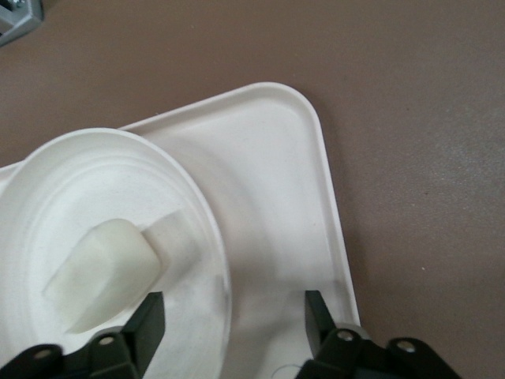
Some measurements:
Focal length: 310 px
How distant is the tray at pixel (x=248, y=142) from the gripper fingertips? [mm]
90 mm
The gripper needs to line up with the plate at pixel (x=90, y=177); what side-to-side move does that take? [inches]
3.9 in left
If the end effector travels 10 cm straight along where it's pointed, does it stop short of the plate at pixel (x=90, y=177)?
No
